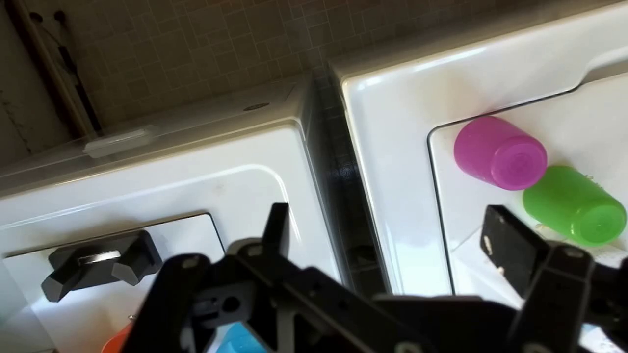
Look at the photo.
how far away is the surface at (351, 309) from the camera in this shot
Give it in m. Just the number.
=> 0.08
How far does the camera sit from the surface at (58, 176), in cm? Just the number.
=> 49
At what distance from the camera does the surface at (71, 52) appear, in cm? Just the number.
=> 132
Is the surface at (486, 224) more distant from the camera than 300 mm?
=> no
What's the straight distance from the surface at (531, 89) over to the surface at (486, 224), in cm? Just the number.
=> 33
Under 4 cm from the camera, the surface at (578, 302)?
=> no
